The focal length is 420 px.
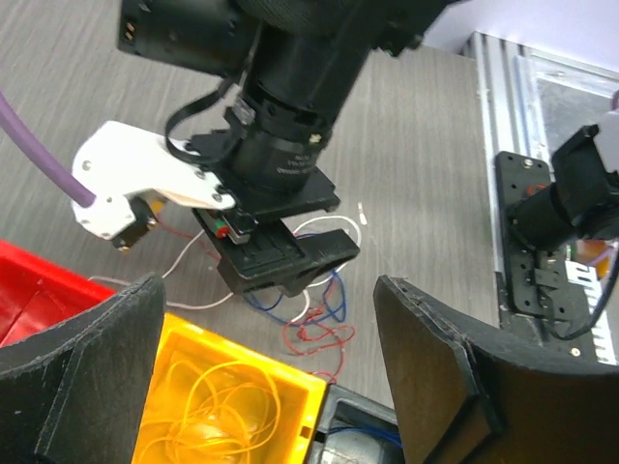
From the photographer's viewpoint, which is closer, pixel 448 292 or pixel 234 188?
pixel 234 188

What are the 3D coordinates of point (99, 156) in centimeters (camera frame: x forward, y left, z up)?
(20.4, 10.6, 3.8)

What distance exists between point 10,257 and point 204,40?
0.196 meters

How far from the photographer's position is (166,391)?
0.321m

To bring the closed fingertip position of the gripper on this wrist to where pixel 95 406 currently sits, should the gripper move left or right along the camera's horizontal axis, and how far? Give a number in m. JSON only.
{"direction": "left", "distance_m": 0.034}

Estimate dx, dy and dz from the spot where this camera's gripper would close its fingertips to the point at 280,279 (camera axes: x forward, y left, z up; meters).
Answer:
(0.104, 0.006, -0.010)

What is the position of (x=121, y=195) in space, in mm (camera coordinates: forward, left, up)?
(200, 93, 18)

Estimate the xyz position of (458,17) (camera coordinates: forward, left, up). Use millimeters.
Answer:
(603, -211, 304)

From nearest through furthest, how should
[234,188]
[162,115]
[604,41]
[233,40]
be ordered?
[233,40] → [234,188] → [162,115] → [604,41]

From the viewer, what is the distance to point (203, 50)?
0.185m

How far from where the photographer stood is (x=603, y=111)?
0.611 metres

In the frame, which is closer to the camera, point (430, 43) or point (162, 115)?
point (162, 115)

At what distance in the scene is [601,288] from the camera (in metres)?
0.482

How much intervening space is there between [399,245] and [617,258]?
224mm

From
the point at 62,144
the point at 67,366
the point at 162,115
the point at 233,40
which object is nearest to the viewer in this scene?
the point at 67,366

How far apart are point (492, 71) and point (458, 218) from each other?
0.842ft

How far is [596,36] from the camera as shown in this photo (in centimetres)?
60.9

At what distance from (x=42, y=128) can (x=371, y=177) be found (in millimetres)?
337

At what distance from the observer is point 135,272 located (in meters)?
0.355

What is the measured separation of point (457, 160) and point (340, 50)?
1.161 feet

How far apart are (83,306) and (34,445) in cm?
24.6

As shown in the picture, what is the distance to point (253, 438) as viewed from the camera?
32.3cm

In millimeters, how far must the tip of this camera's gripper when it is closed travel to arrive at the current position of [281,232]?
106

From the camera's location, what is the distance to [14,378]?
2.35 inches

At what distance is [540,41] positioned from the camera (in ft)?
2.042

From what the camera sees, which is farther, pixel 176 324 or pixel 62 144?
pixel 62 144

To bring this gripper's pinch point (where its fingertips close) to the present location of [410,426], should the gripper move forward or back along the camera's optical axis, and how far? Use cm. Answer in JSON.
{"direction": "back", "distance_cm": 3.3}
